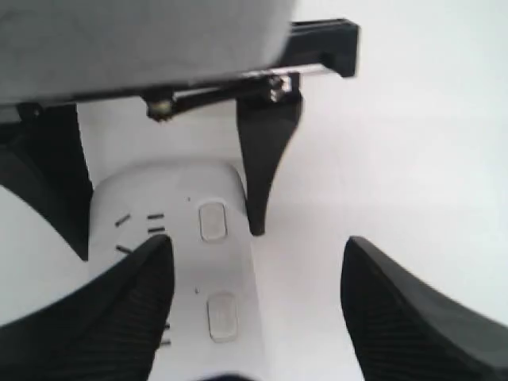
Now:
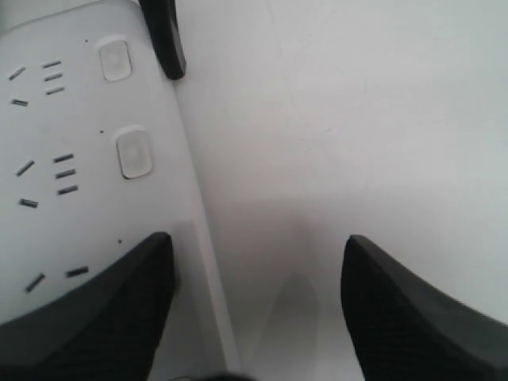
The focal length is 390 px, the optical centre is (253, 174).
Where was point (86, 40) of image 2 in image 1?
[188, 199]
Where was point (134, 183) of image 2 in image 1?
[220, 346]
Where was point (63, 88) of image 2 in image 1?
hidden
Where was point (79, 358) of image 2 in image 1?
on the gripper
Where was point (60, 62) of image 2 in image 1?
[163, 215]
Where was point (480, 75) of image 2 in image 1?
out of view
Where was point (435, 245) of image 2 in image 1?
out of view
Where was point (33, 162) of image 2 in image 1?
hidden
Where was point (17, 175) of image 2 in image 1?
hidden
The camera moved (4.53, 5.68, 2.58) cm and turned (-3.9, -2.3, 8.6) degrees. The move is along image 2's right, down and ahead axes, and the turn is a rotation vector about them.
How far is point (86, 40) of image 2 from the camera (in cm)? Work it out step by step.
Match in image 1: (188, 199)
Lens distortion: small
Corrected for the turn = (188, 199) rotated by (3.9, 2.3, -8.6) degrees = (207, 181)
Parallax in y = 181 - 40 = 141 px
Pixels from centre = 181 - 174 = 7 px
Depth = (focal length * move down - pixels from centre * move ahead) / parallax = (390 * 5.68 - 7 * 2.58) / 141 = (2215.2 - 18.06) / 141 = 2197.14 / 141 = 15.6 cm
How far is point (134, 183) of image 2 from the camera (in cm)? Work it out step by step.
Match in image 1: (220, 346)
Lens distortion: small
Corrected for the turn = (220, 346) rotated by (3.9, 2.3, -8.6) degrees = (260, 317)
Parallax in y = 317 - 183 = 134 px
Pixels from centre = 317 - 174 = 143 px
Depth = (focal length * move down - pixels from centre * move ahead) / parallax = (390 * 5.68 - 143 * 2.58) / 134 = (2215.2 - 368.94) / 134 = 1846.26 / 134 = 13.8 cm
